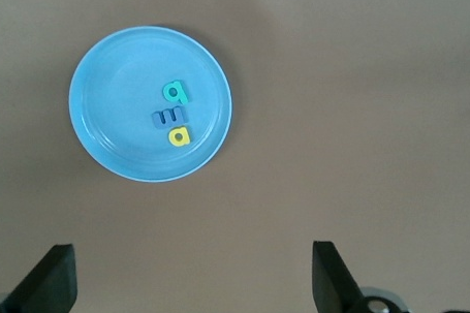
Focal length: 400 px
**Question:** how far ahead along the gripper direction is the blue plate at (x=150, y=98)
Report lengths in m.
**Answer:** 0.348

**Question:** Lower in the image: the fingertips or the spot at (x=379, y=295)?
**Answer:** the spot at (x=379, y=295)

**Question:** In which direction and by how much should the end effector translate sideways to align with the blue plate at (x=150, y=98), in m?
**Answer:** left 0.080

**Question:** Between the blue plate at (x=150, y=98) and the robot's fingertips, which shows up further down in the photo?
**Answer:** the robot's fingertips

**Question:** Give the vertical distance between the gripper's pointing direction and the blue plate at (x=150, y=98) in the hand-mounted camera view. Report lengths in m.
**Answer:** up 0.032

